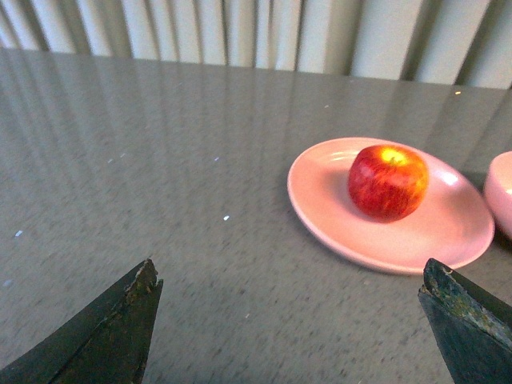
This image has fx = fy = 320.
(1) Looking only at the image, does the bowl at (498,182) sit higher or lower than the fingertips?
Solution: Higher.
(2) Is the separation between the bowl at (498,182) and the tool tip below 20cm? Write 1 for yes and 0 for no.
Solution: 0
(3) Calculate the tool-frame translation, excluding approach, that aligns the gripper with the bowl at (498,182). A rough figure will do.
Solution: Right by 21cm, then down by 6cm.
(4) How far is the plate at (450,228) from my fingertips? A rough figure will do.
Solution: Approximately 28cm.
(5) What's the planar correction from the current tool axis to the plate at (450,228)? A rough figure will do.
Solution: Right by 18cm, then down by 11cm.
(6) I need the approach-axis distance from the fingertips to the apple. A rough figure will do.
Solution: Approximately 17cm.
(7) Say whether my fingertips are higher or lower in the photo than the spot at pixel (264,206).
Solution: Lower.
